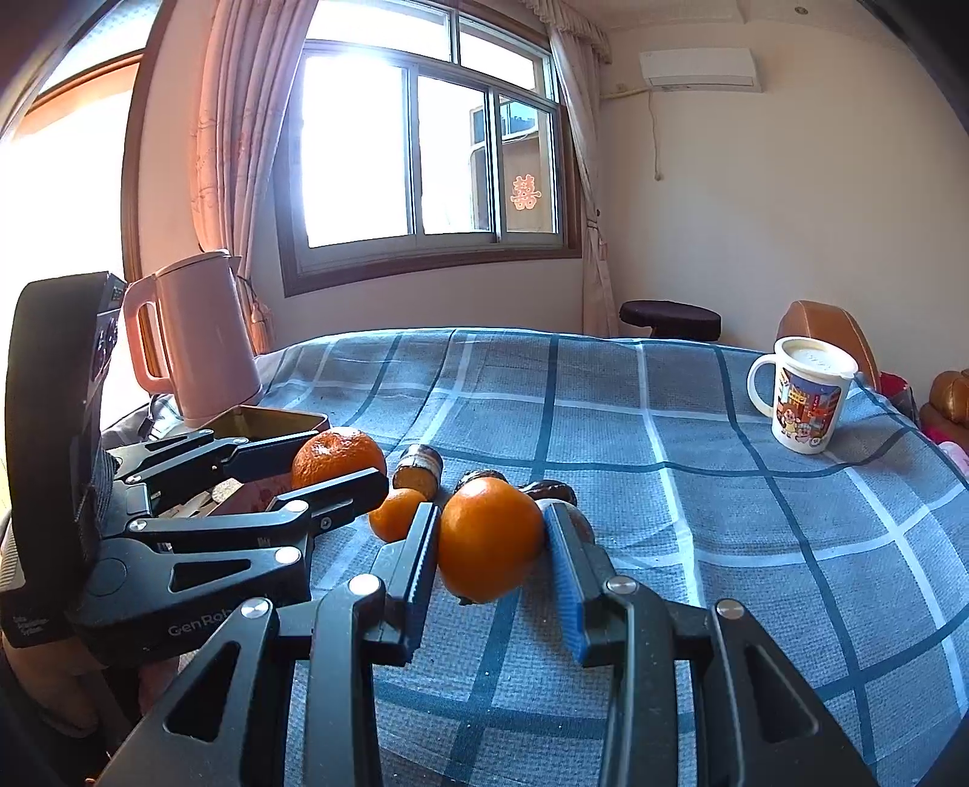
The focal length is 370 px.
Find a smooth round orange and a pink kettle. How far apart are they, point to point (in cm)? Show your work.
Smooth round orange: at (492, 528), depth ≈ 10.2 cm
Pink kettle: at (206, 348), depth ≈ 37.9 cm
Gap across the image ≈ 39.1 cm
Depth gap = 37.9 - 10.2 = 27.7 cm
Total distance = √(gap across the image² + depth gap²) = √(39.1² + 27.7²) = 47.9 cm
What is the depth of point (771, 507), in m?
0.219
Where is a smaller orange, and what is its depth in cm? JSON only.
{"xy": [392, 520], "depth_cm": 21.2}
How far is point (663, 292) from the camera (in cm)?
218.9
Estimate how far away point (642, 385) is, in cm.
38.4
